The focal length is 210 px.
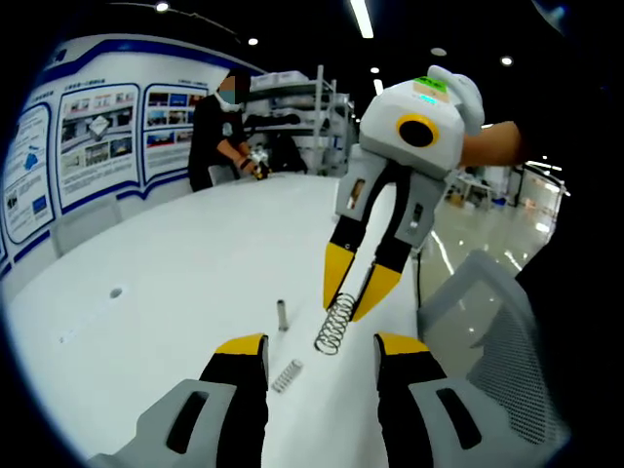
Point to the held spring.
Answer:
[336,324]

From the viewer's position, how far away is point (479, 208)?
376.8cm

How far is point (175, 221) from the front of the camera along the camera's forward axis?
67.3cm

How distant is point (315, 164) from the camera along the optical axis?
7.503ft

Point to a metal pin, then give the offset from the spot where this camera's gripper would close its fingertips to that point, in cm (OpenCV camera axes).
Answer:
(281, 314), offset (-5.6, 5.0, 16.5)

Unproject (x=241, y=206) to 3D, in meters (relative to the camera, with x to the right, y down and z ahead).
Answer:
(-0.336, -0.144, 0.860)

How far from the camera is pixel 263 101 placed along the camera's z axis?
2.939 m

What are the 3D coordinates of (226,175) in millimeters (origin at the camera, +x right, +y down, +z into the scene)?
(-683, -473, 1397)

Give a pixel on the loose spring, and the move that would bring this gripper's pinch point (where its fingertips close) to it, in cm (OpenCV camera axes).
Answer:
[285,375], offset (-4.6, 12.0, 10.9)

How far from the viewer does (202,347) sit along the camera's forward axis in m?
0.245

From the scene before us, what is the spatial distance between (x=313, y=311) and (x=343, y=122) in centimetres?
329.3

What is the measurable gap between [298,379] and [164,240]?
1.926 feet

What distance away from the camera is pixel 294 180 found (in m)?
1.461

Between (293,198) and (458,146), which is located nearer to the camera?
(458,146)

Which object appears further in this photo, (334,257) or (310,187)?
(310,187)

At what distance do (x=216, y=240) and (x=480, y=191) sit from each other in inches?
208.62

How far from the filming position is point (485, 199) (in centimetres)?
363.0

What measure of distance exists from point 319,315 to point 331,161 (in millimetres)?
2927

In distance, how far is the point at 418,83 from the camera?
9.3 cm

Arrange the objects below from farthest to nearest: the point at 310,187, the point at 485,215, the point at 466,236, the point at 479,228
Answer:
the point at 485,215 → the point at 479,228 → the point at 466,236 → the point at 310,187
